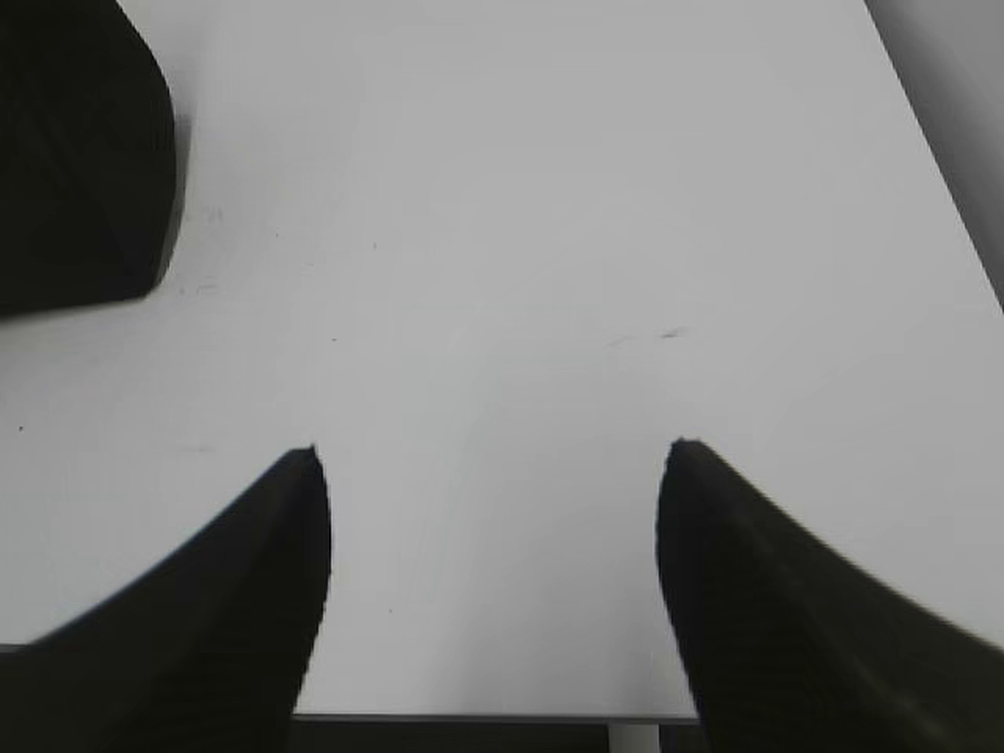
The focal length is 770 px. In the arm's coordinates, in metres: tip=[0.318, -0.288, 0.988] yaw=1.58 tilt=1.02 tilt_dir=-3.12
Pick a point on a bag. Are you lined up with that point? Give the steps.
Bag: at (77, 157)
Going straight down, the gripper lands at: (503, 727)
Error right in the picture ~ -0.189 m
Error up in the picture ~ 0.229 m
Picture right, in the arm's axes = (cos(yaw), sin(yaw)) = (cos(1.58), sin(1.58)) = (-0.009, 1.000)
Picture up, in the arm's axes = (-sin(yaw), cos(yaw)) = (-1.000, -0.009)
Move = error right * picture right + error up * picture up = -0.189 * (-0.009, 1.000) + 0.229 * (-1.000, -0.009) = (-0.227, -0.191) m
Target = tip + move = (0.318, -0.288) + (-0.227, -0.191) = (0.091, -0.479) m
Distance to move = sqrt((-0.227)**2 + (-0.191)**2) = 0.297 m
Lined up (within 0.02 m)? 0.297 >= 0.02, so no
